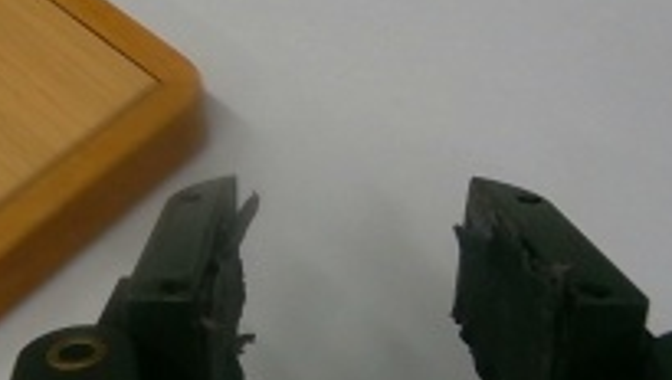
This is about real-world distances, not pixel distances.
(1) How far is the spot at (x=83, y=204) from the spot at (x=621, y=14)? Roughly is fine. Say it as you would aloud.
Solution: sixteen centimetres
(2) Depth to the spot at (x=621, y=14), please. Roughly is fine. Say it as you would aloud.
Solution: twenty-one centimetres
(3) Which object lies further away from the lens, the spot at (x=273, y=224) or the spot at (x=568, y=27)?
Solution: the spot at (x=568, y=27)
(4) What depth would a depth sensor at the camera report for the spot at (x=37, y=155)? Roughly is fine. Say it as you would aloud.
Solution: fourteen centimetres
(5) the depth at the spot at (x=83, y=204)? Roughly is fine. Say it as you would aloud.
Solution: fourteen centimetres
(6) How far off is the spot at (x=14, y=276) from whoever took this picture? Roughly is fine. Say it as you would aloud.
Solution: fourteen centimetres
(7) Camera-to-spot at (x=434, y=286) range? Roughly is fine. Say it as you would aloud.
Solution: sixteen centimetres
